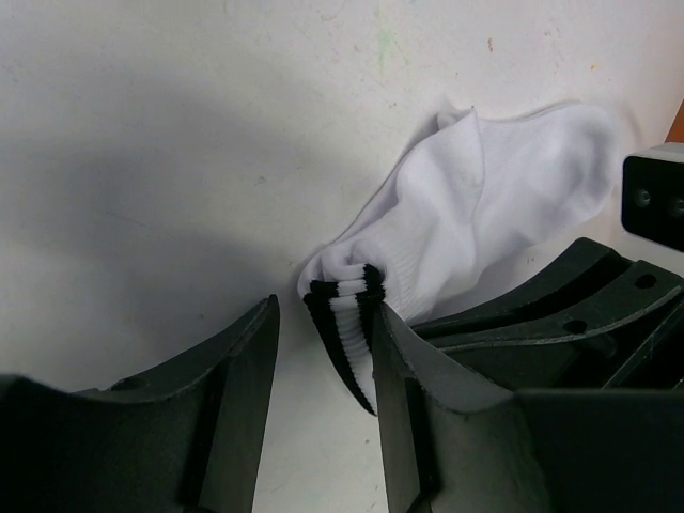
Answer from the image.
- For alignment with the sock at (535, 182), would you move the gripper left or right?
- Right, as far as I can tell.
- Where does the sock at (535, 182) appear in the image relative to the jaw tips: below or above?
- In the image, the sock at (535, 182) is above the jaw tips.
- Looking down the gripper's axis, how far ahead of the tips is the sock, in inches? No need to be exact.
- 4 inches.
